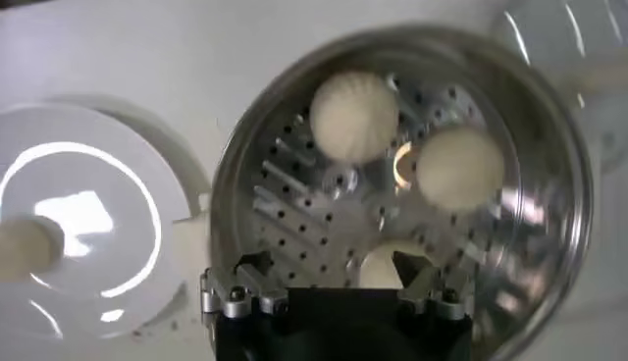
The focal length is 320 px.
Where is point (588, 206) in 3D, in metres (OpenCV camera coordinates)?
(0.214, 0.019, 0.252)

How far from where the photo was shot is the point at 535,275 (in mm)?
285

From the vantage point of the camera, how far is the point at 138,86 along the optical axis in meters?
0.41

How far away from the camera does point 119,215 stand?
43.4 cm

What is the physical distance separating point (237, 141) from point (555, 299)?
285 millimetres

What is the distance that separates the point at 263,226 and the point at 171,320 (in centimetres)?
28.6

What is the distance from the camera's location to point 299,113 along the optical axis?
28.7 cm

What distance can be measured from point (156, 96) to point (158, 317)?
316 millimetres

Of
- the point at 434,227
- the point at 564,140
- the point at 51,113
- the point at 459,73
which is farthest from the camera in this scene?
the point at 51,113

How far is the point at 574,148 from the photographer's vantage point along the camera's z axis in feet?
0.80

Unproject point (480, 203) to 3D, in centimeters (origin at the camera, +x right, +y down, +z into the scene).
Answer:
(14.1, 1.9, 27.7)

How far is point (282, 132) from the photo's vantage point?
29.0cm

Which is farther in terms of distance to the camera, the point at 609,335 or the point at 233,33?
the point at 609,335

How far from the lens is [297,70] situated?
21.6cm

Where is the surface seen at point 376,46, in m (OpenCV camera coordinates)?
(0.042, -0.097, 0.230)

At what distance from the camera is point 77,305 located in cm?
45.6

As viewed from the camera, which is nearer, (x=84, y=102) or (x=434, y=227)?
(x=434, y=227)

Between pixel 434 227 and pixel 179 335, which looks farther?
pixel 179 335

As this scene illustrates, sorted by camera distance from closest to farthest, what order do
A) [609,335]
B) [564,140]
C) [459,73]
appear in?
[564,140], [459,73], [609,335]

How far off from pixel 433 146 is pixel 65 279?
51.4cm

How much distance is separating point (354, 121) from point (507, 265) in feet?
0.72

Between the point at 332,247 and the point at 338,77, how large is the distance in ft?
0.52

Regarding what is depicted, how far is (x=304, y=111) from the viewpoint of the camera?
28.8cm
